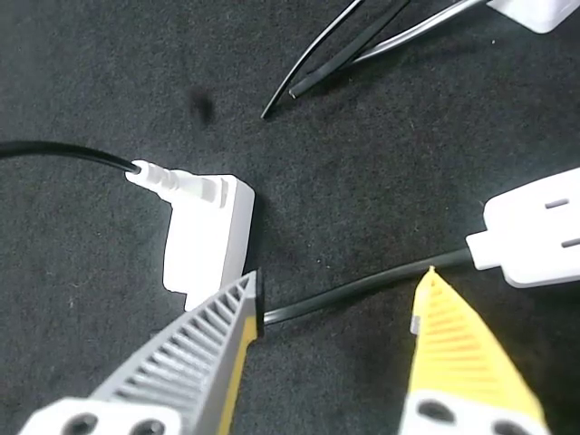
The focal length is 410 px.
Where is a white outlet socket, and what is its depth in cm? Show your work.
Position in the image: (539, 234)
Edges: (522, 186), (522, 287)
Apparent size = 287 - 186 = 101 px
Physical size: about 3.0 cm
Distance from the camera = focal length * physical size / apparent size = 410 * 3.0 / 101 = 12.2 cm
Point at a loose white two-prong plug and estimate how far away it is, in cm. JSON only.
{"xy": [204, 237], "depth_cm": 16.2}
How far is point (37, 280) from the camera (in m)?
0.215
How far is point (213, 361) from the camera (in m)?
0.089
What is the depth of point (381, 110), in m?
0.168
